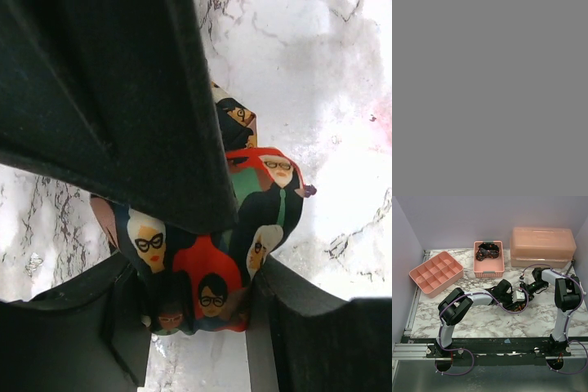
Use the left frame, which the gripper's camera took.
Q: I need to know if the spot at (166, 246) is closer than 0.2 m to the camera.
A: yes
Q: What's the depth to the spot at (134, 335)?
A: 0.088 m
Q: Report the depth value at the spot at (136, 322).
A: 0.089 m
